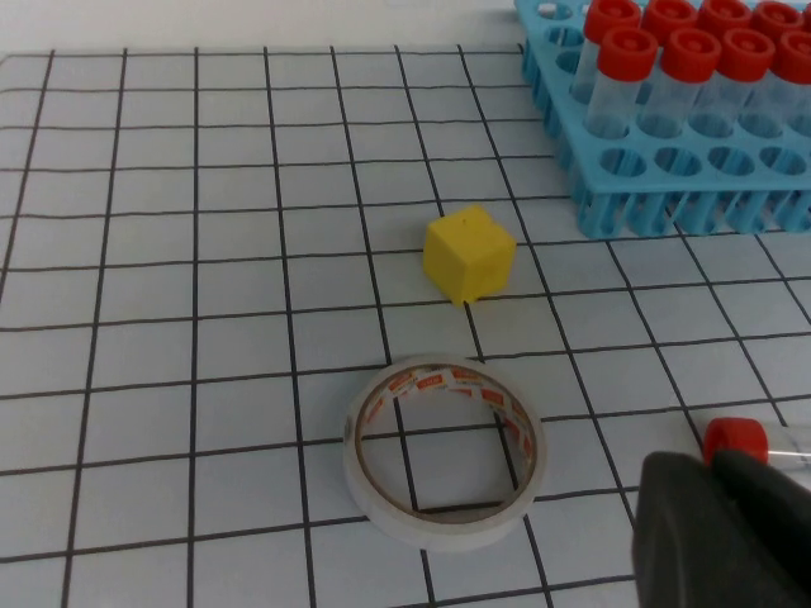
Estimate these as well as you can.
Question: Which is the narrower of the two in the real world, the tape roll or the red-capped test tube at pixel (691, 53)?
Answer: the red-capped test tube

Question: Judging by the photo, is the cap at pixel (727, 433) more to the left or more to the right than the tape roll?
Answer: right

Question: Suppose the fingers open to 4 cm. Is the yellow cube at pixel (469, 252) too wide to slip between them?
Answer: yes

